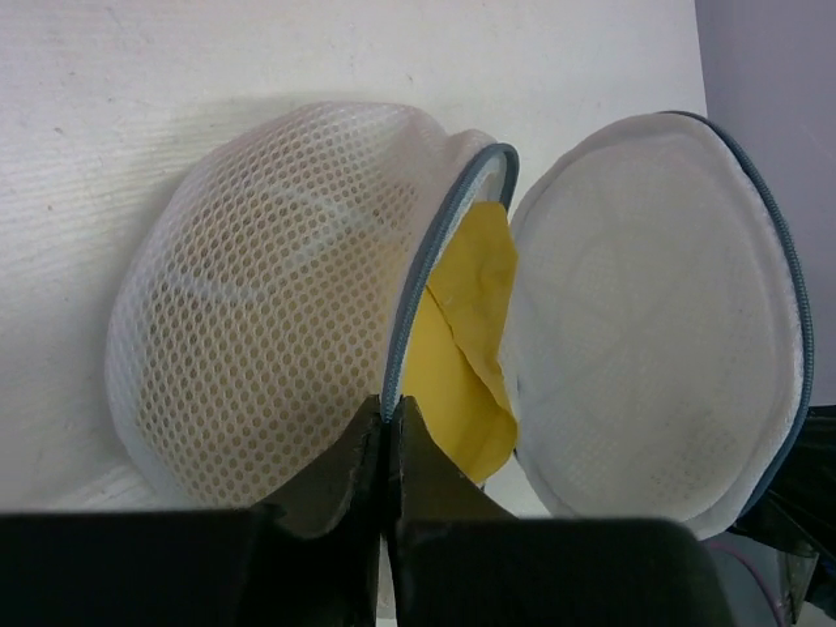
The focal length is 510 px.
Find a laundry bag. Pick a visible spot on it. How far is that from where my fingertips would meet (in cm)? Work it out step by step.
Where the fingertips would meet: pixel (398, 402), depth ≈ 14.8 cm
Laundry bag: pixel (329, 264), depth ≈ 15.9 cm
Ahead = object depth - fingertip depth = 15.9 - 14.8 = 1.1 cm
Right of the fingertips ≈ -2.2 cm
Down from the fingertips ≈ -4.1 cm
Total distance = √(ahead² + right² + down²) = √(1.1² + (-2.2)² + (-4.1)²) = 4.8 cm
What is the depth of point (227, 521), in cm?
3.3
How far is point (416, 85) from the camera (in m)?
0.284
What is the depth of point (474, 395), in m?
0.197
